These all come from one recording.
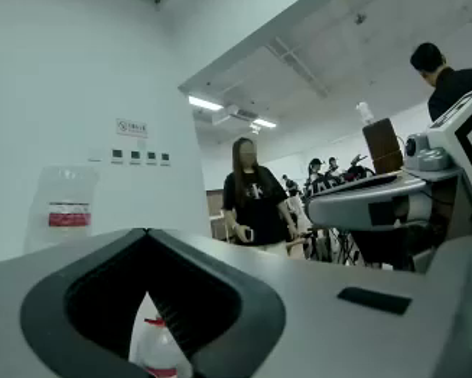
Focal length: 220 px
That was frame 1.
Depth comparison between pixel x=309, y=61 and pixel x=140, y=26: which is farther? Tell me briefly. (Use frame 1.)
Farther: pixel x=309, y=61
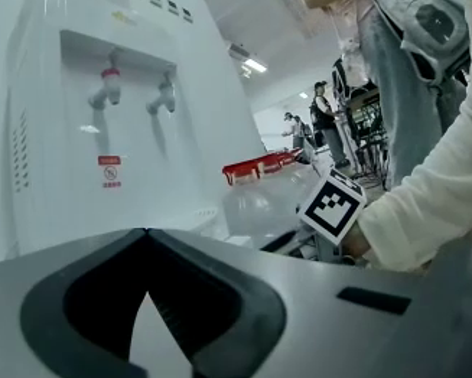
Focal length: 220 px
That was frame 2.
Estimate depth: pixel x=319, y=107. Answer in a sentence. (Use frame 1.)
I'd estimate 6.61 m.
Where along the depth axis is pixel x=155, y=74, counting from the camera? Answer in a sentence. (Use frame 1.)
It's about 1.64 m away.
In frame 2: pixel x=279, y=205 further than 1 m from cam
no
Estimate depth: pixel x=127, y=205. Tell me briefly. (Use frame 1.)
About 1.28 m.
